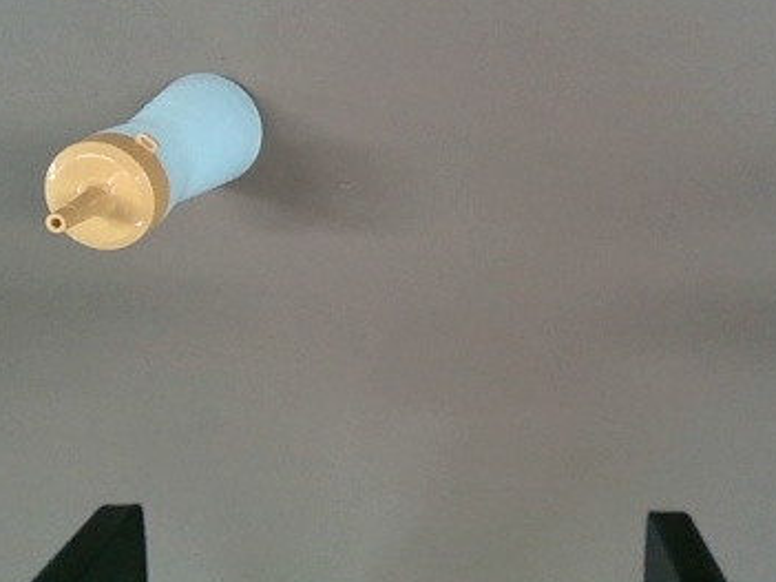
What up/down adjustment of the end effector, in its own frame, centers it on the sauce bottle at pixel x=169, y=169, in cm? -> Up by 5.4 centimetres
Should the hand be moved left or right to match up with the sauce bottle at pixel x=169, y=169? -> Left
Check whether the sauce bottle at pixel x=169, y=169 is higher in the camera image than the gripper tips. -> Yes
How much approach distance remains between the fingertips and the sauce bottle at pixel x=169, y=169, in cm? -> 26.2 centimetres
